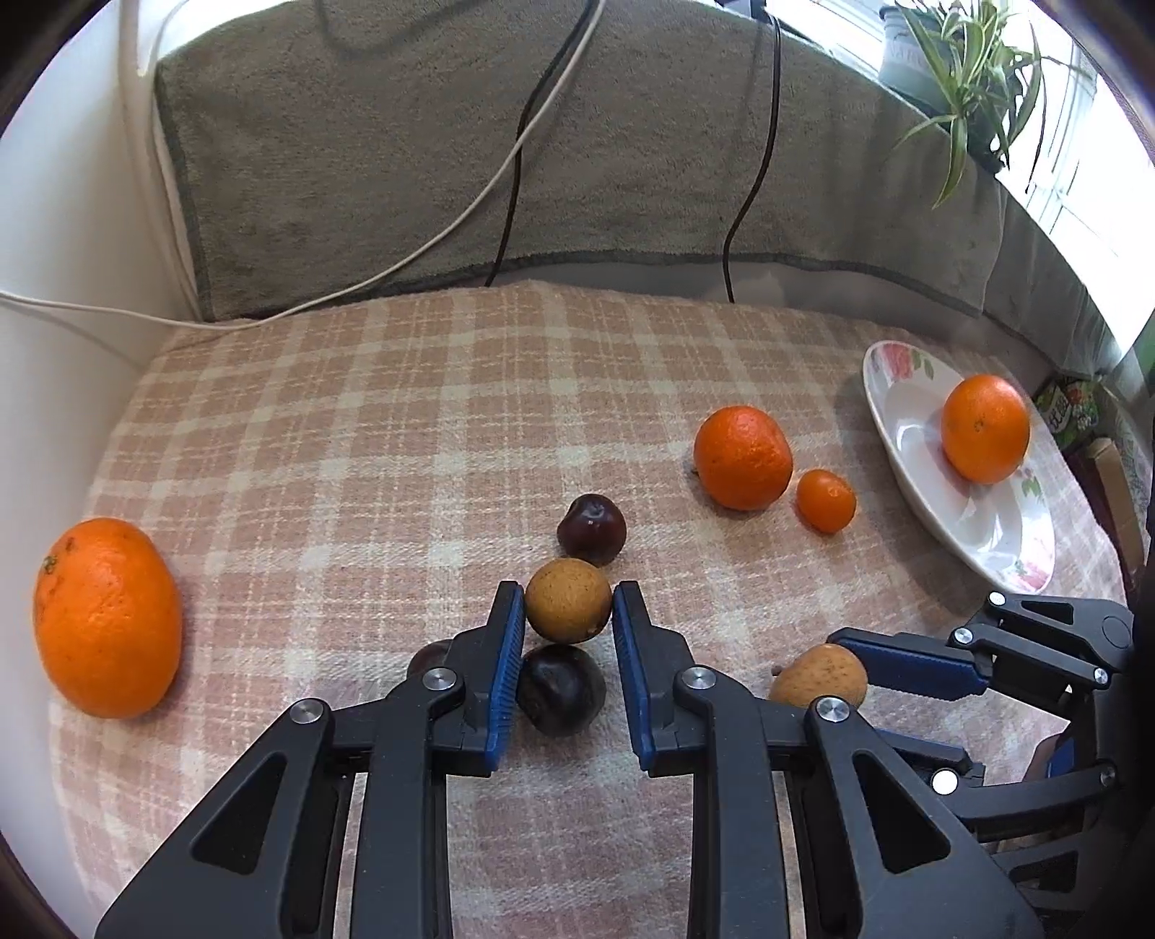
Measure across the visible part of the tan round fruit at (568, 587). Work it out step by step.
Real size ≈ 2.5 cm
Edges: (568, 557), (568, 644)
Size in the image = 644 - 557 = 87 px
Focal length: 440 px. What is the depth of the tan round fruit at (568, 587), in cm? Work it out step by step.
Distance = focal length · real size / size in the image = 440 · 2.5 / 87 = 12.6 cm
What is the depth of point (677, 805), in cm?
10.5
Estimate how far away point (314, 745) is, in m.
0.056
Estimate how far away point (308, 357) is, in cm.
19.5
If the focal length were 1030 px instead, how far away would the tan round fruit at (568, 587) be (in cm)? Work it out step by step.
Distance = focal length · real size / size in the image = 1030 · 2.5 / 87 = 29.6 cm
